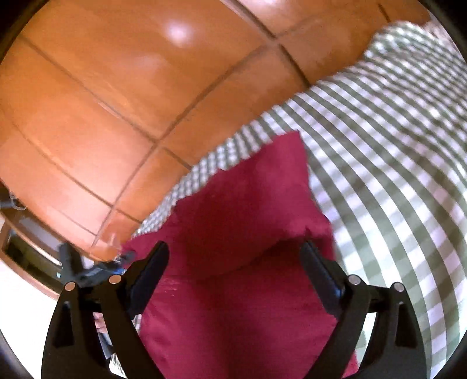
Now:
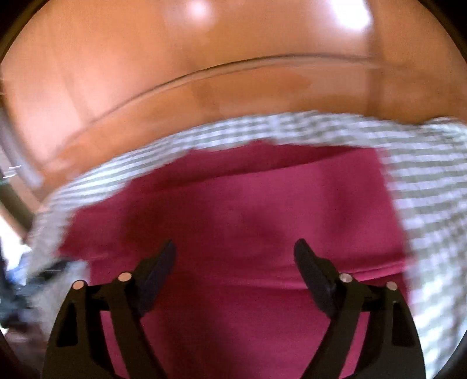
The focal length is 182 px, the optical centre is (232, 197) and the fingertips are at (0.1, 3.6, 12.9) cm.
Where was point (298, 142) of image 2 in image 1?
[237, 162]
